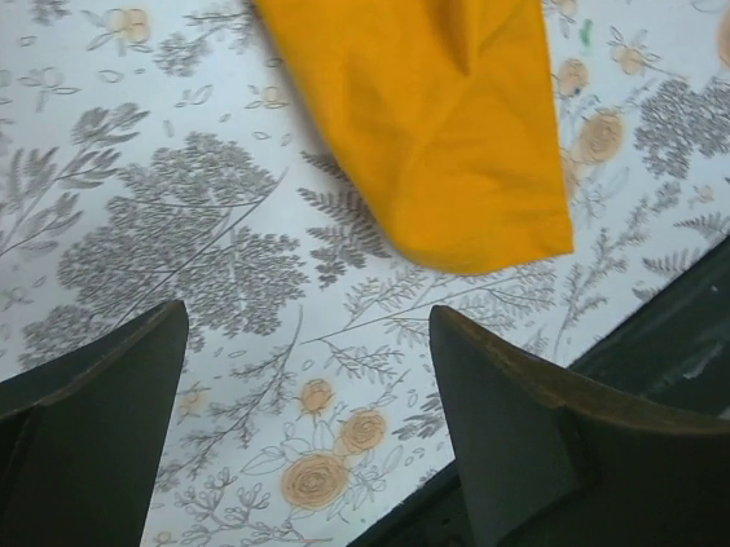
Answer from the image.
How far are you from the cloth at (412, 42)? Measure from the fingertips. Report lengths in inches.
5.5 inches
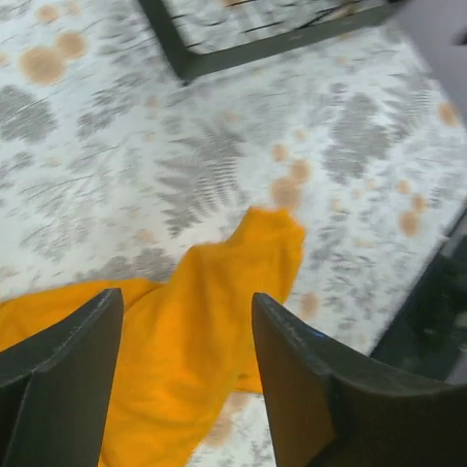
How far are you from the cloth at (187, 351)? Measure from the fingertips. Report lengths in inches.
10.7 inches
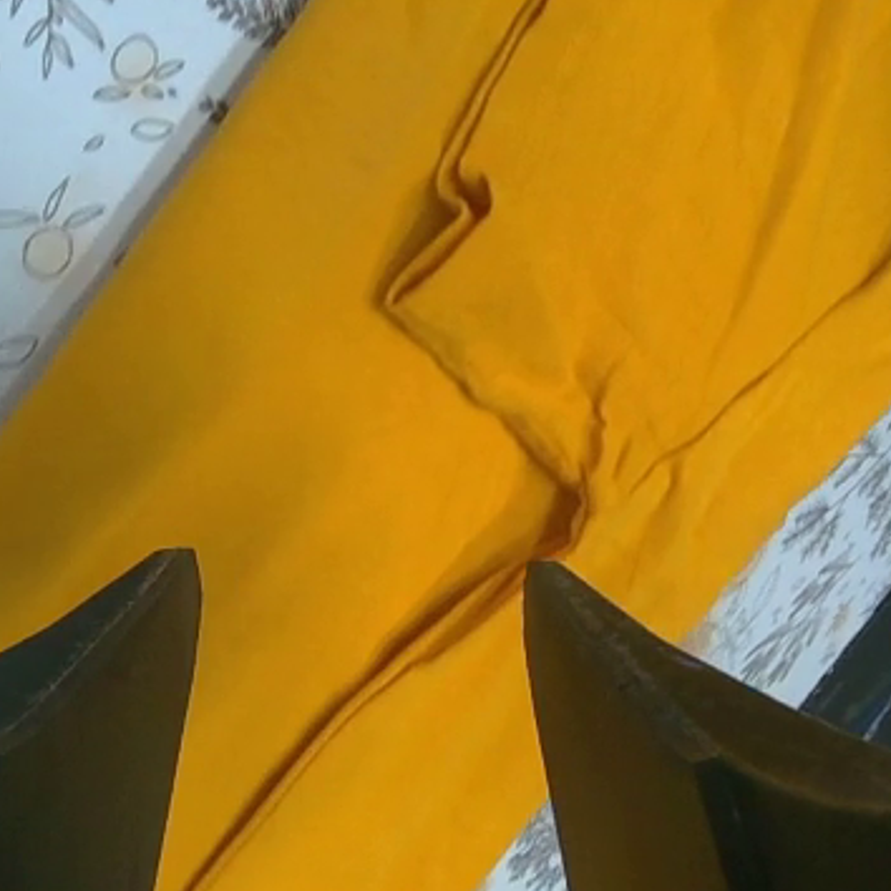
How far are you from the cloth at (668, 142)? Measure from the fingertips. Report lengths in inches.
5.1 inches
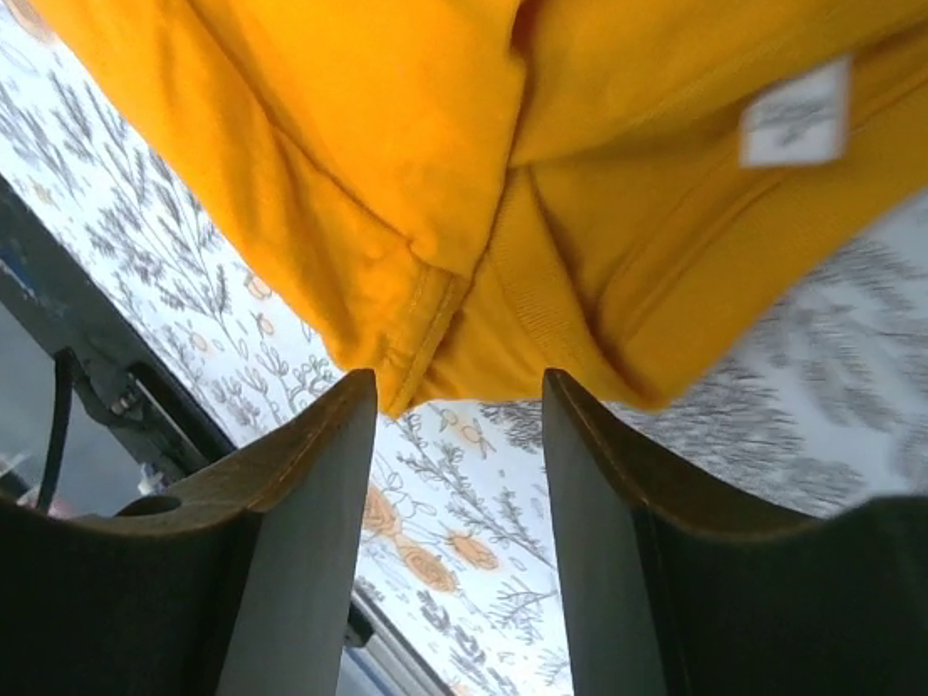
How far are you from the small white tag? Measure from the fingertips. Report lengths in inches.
3.4 inches
